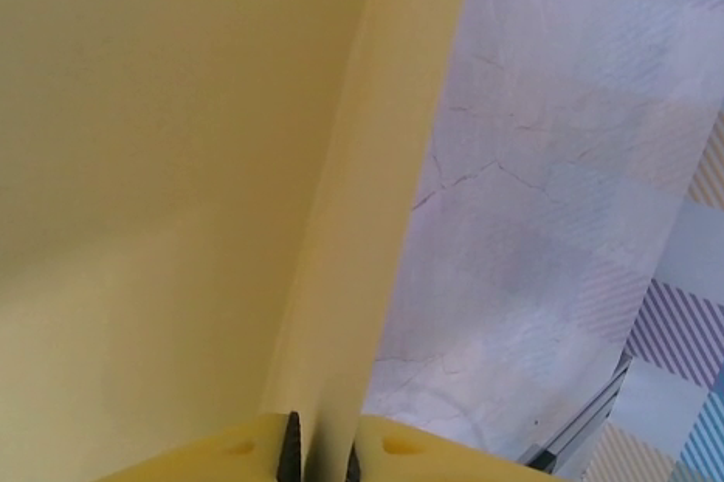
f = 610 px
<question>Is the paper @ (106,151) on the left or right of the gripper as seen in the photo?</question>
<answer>I'm going with left.</answer>
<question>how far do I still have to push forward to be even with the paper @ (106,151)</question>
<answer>1.4 inches in the pointing direction.</answer>
